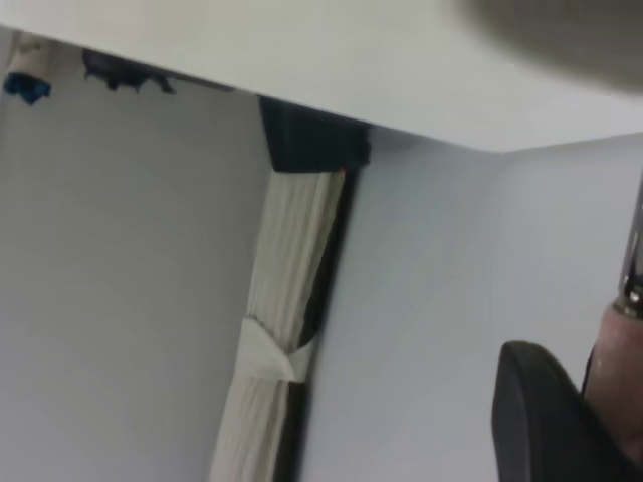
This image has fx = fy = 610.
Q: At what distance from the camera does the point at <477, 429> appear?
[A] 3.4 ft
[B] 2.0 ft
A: B
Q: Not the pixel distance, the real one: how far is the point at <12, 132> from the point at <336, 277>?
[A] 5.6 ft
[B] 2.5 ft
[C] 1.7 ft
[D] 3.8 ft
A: B
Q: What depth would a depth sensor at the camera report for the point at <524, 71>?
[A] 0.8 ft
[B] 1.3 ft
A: B
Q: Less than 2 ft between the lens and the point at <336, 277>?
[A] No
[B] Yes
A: A
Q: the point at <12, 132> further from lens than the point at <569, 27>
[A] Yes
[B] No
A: A
